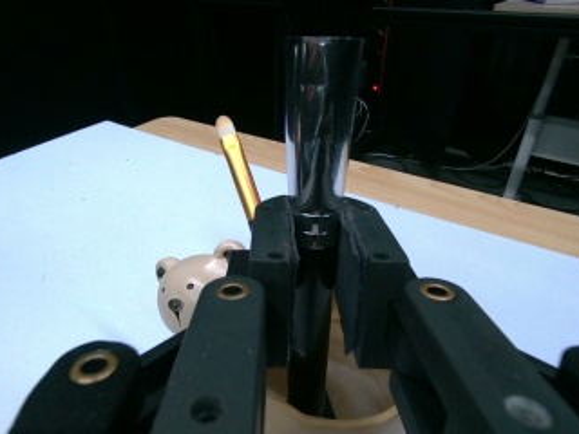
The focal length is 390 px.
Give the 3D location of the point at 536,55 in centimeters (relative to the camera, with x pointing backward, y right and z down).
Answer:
(-149.9, 93.0, -61.1)

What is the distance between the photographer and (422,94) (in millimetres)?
1616

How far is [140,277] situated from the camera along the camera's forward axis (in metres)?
0.259

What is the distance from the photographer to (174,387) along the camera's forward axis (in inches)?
1.90

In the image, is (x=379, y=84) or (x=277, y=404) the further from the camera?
(x=379, y=84)

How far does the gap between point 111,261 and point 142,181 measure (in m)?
0.119

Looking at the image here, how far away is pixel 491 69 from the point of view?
1.571 meters

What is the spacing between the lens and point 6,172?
39.5 centimetres

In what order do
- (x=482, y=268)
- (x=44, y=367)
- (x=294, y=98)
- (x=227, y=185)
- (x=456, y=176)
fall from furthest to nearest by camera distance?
(x=456, y=176) → (x=227, y=185) → (x=482, y=268) → (x=44, y=367) → (x=294, y=98)

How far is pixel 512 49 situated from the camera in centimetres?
153.0

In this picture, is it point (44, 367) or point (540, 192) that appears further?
point (540, 192)

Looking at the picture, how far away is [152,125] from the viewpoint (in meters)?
0.553

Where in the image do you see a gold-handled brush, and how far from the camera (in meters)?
(239, 167), 0.151 meters

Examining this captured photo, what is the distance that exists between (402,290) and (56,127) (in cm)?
127.7

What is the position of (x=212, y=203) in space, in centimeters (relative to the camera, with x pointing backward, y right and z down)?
(-33.7, -6.6, -1.2)

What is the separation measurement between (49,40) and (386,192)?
3.562 ft

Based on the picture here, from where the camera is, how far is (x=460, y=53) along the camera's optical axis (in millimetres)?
1390

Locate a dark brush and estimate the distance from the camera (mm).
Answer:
(321, 136), 85 mm

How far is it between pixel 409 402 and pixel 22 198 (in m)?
0.391
